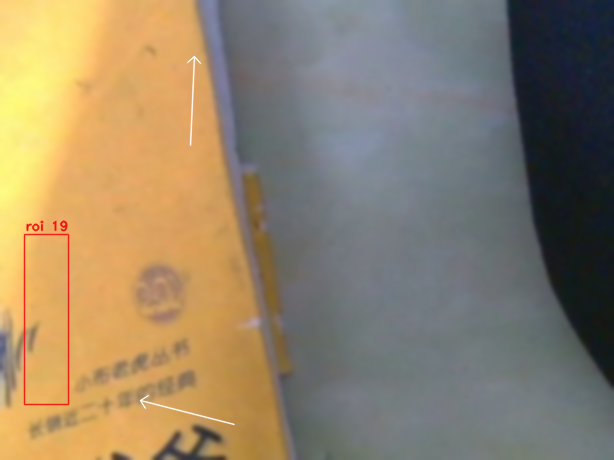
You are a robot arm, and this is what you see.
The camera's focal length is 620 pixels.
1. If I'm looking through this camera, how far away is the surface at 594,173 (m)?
0.079 meters
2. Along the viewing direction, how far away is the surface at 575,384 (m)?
0.096 meters
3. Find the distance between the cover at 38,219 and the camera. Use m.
0.111 meters
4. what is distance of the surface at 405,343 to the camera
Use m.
0.105 meters
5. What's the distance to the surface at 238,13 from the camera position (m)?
0.118 meters
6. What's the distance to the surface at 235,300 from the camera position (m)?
0.098 meters
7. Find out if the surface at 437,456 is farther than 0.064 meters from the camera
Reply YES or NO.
YES
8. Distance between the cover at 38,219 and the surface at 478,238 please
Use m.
0.076 meters
